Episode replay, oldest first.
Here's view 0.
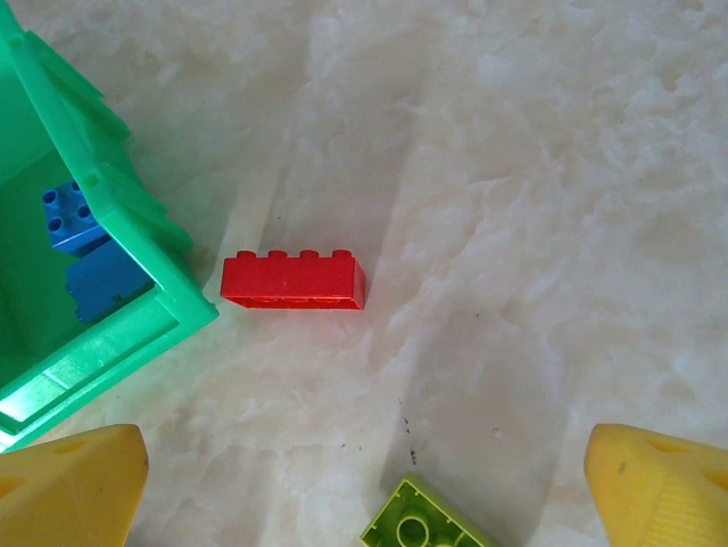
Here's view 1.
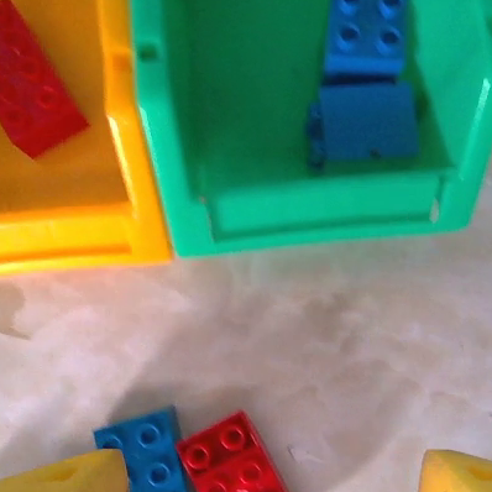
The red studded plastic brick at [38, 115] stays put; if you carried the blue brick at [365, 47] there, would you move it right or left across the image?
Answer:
left
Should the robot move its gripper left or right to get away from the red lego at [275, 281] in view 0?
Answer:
right
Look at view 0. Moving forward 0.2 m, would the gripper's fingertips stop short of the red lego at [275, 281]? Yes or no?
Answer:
no
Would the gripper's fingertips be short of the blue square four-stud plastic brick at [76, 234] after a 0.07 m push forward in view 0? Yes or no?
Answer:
yes
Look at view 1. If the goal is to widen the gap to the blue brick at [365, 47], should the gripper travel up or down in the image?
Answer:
down
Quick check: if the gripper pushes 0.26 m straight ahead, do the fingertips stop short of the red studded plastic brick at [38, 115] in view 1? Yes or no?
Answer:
no
